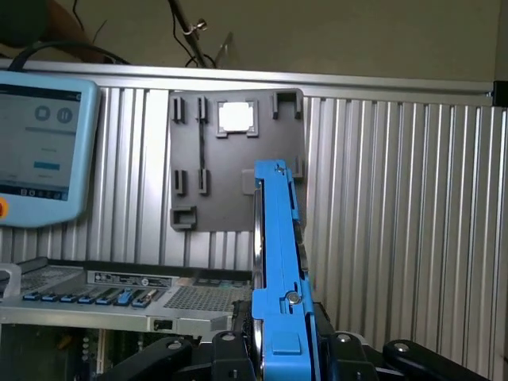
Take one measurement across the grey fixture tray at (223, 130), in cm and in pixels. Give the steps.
Actual size ~ 21.4 cm
Edges: (235, 91), (239, 230)
Size in the image = sqrt((239 - 235)**2 + (230 - 91)**2) = 139 px
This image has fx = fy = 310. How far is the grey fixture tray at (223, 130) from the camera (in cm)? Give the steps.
Depth = focal length * actual size / size in the image = 310 * 21.4 / 139 = 47.7 cm
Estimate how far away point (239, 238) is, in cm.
48.6
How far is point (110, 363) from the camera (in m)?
0.47
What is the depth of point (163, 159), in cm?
48.9
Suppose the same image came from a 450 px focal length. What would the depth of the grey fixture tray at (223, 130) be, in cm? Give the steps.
Depth = focal length * actual size / size in the image = 450 * 21.4 / 139 = 69.3 cm
